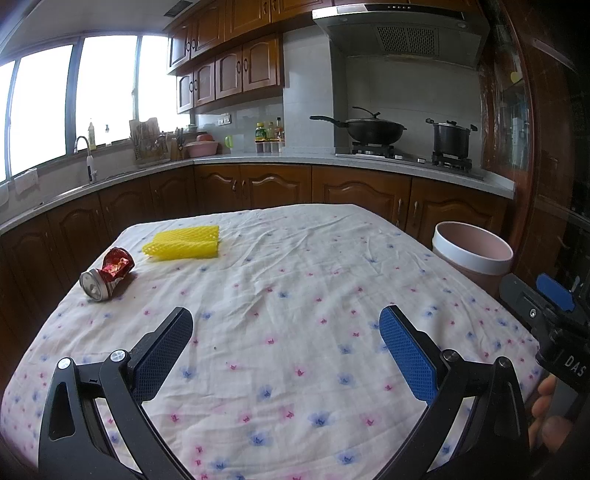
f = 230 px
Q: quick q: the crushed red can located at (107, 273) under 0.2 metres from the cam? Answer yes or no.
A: No
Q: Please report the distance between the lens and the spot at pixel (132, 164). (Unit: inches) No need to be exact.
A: Around 56 inches
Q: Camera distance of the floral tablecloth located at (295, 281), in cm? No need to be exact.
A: Around 31 centimetres
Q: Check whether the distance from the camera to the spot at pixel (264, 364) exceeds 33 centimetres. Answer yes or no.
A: No
